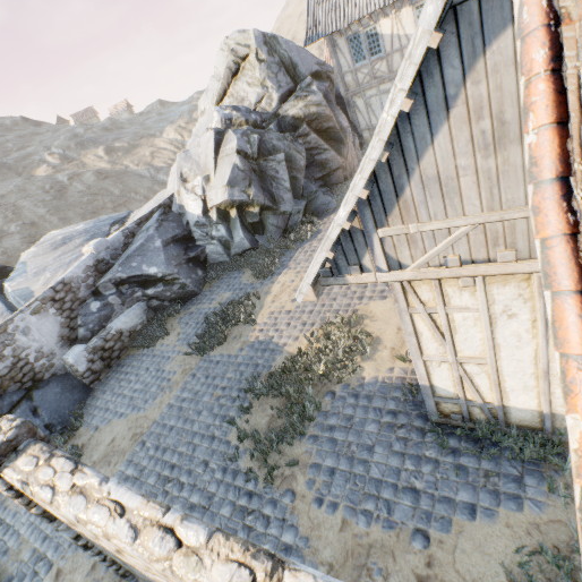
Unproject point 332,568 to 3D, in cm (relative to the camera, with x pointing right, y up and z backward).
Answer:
(53, -368, -495)

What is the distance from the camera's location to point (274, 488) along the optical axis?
614cm

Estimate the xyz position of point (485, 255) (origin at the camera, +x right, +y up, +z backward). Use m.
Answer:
(1.95, 0.37, -3.80)

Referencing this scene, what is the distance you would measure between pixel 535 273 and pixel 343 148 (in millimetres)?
13920

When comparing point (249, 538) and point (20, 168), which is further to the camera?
point (20, 168)

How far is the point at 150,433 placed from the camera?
8.29 metres

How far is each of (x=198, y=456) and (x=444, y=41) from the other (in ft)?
24.6

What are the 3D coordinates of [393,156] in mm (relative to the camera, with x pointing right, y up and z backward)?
(970, 1292, -3518)

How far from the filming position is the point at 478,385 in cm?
525

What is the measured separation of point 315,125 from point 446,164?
13.5 meters

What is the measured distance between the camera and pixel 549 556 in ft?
13.9

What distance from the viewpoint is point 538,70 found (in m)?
1.47

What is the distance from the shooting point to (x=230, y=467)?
22.2 ft

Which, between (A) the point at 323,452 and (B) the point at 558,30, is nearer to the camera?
(B) the point at 558,30

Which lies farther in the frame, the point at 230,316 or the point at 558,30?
the point at 230,316

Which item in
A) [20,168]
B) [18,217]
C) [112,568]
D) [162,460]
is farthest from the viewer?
[20,168]

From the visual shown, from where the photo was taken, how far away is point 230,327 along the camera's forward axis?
34.6 ft

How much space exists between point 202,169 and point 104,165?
163 feet

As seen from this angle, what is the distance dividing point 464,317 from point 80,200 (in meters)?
49.6

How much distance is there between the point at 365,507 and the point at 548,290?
201 inches

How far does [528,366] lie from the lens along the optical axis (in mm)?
4706

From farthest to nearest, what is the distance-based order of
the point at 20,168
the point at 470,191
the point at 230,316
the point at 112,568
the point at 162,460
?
the point at 20,168, the point at 230,316, the point at 162,460, the point at 112,568, the point at 470,191

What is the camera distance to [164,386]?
9.52 metres
